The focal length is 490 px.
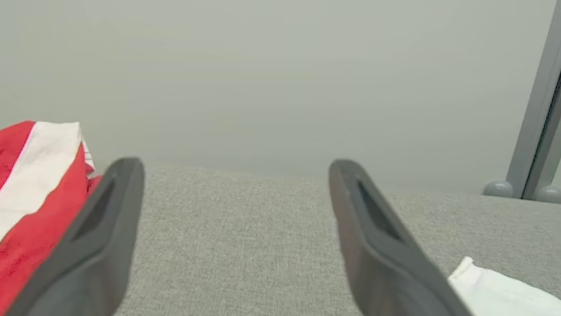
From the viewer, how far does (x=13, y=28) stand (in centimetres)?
71.1

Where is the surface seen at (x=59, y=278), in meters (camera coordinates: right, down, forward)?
(-0.034, 0.018, 0.073)

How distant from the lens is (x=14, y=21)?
2.320 feet

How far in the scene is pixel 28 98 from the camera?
0.760 m

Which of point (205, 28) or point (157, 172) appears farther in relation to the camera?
point (205, 28)

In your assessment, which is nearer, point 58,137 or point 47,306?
point 47,306

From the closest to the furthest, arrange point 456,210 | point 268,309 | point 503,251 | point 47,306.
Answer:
point 47,306 → point 268,309 → point 503,251 → point 456,210

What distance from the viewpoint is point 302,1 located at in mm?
649

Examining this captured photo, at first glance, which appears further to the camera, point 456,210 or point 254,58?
point 254,58

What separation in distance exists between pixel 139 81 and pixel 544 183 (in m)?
0.610

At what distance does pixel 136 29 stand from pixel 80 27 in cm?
8.7

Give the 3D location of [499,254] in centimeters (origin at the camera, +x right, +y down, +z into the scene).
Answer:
(15.2, 6.7, 34.8)

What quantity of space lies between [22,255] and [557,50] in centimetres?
65.7

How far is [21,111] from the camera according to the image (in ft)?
2.515

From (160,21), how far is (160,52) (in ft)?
0.147

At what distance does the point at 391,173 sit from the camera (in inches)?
28.94

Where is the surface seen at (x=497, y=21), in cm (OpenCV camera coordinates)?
(27.8, -17.4, 63.3)

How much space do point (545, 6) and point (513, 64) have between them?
3.11 inches

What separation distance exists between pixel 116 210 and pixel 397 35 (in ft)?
2.035

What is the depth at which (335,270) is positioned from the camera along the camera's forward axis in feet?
1.050

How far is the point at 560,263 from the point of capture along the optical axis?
1.129ft

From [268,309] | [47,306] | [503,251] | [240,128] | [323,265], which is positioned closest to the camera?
[47,306]

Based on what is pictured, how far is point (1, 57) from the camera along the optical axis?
73.5 cm
